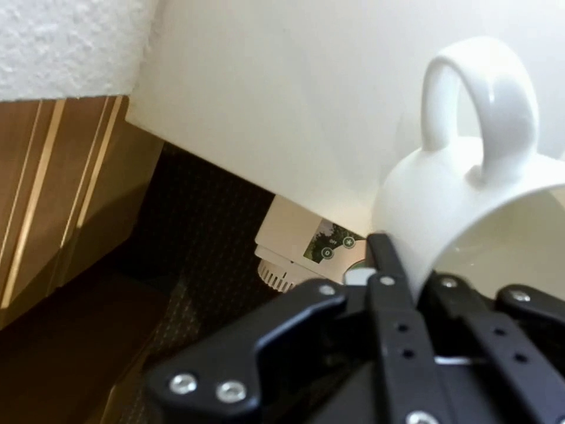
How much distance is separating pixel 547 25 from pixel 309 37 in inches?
4.37

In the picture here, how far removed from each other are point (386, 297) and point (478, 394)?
3.7cm

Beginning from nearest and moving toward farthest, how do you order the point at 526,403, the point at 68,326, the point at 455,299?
the point at 526,403 → the point at 455,299 → the point at 68,326

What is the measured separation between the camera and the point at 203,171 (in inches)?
43.47

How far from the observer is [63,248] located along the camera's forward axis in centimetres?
78.2

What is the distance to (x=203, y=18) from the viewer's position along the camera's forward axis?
0.224 meters

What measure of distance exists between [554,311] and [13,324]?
0.939 metres

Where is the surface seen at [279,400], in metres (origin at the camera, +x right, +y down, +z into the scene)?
(-0.001, 0.045, 0.103)

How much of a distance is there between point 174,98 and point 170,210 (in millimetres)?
937

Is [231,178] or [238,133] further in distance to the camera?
[231,178]

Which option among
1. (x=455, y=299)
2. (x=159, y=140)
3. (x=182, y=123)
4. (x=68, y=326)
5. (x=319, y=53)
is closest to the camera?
(x=455, y=299)

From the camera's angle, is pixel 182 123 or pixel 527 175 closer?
pixel 527 175

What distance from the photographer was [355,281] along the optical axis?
140mm

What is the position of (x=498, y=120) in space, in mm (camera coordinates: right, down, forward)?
(58, -25, 111)

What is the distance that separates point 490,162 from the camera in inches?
4.67

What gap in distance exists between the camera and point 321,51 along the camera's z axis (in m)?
0.214

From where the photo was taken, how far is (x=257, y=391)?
87mm

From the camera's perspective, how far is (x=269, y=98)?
8.85 inches

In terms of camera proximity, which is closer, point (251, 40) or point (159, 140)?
point (251, 40)

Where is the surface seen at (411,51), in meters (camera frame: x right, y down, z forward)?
(0.062, -0.078, 0.205)

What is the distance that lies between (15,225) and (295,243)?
415mm

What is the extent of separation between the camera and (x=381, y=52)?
20.7 cm

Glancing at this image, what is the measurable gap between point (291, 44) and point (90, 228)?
75.2cm
